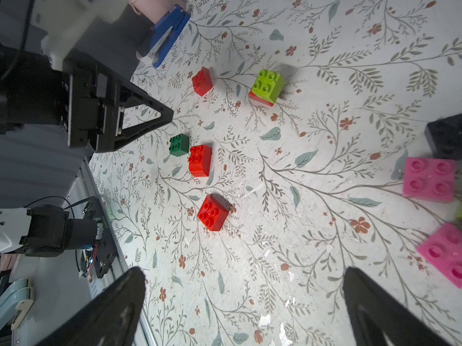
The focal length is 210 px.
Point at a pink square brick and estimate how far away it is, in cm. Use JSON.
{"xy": [428, 179], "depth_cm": 17.1}
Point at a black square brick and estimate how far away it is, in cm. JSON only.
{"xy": [459, 134], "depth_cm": 16.8}
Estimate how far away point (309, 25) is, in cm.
30.3
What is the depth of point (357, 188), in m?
0.216
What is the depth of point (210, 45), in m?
0.435
